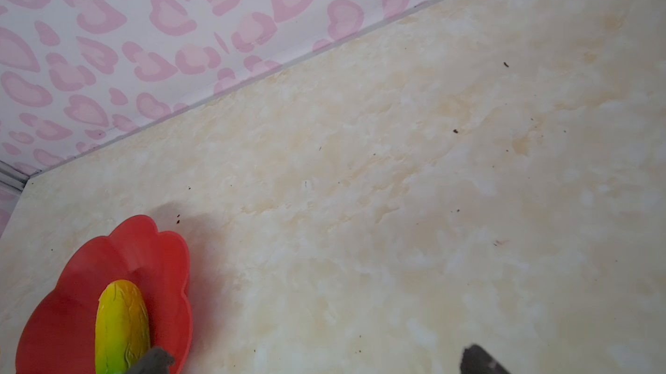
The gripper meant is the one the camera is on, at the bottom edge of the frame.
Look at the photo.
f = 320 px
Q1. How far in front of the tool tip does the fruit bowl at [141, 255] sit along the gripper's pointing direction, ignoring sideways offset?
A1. 25.9 cm

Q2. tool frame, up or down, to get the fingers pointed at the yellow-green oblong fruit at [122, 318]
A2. down

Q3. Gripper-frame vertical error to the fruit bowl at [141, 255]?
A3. down 16.6 cm

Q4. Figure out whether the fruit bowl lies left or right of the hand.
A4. left

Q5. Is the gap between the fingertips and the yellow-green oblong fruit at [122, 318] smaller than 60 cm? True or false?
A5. true

